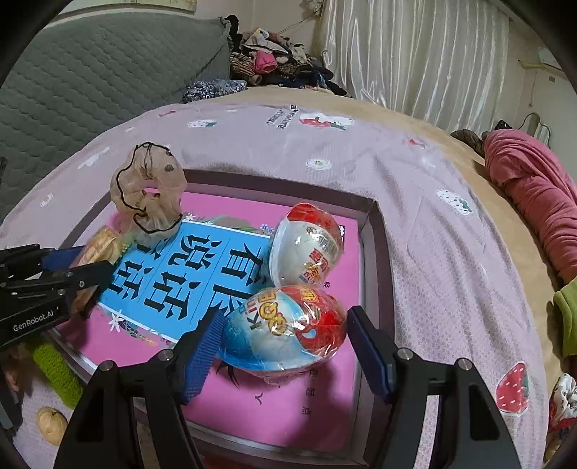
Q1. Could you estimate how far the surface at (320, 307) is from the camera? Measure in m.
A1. 0.105 m

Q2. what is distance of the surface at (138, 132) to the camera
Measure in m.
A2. 0.394 m

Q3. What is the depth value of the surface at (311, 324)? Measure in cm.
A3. 9.7 cm

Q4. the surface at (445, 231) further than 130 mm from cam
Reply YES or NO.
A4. YES

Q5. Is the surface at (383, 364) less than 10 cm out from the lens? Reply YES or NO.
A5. YES

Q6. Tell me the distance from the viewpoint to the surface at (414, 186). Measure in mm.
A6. 283 mm

